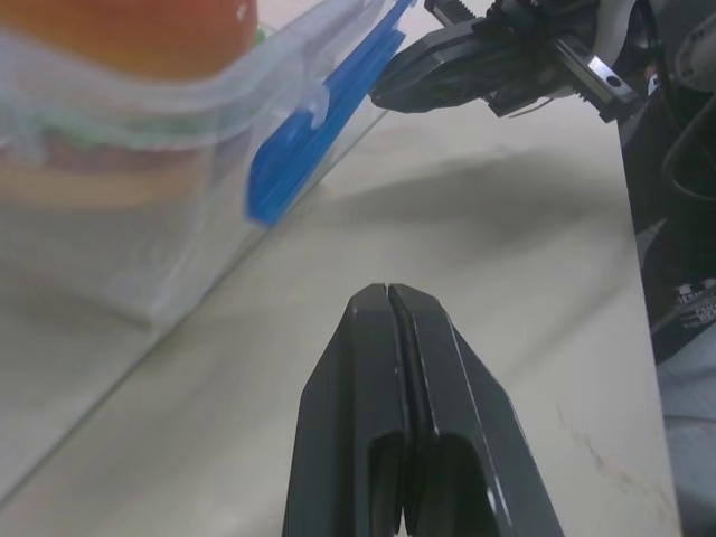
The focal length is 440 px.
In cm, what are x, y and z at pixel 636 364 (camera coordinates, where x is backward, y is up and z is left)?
(-18.4, -4.0, -11.7)

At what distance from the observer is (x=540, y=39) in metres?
0.193

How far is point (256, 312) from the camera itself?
149mm

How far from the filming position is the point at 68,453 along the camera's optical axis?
11.1 cm

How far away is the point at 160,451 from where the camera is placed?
0.384 ft

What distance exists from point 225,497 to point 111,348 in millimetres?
55

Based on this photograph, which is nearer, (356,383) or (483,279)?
(356,383)

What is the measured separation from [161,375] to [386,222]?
0.114m

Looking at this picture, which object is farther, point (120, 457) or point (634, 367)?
point (634, 367)

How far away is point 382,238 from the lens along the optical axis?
0.193 meters

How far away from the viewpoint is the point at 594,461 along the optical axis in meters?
0.148

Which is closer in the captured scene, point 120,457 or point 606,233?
point 120,457

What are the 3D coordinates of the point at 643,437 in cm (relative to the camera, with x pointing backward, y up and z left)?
(-16.0, -6.2, -10.5)

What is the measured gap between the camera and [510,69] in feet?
0.667

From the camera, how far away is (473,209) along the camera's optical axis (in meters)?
0.221

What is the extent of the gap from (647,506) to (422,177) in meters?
0.162

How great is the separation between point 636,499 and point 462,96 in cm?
18.2

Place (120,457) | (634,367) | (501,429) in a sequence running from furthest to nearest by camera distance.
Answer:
1. (634,367)
2. (120,457)
3. (501,429)

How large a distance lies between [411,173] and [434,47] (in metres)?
0.059

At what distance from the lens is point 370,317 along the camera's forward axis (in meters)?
0.075

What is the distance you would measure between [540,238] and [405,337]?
174mm

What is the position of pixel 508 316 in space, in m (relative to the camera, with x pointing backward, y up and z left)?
(-0.182, -0.019, -0.062)

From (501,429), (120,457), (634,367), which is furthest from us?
(634,367)
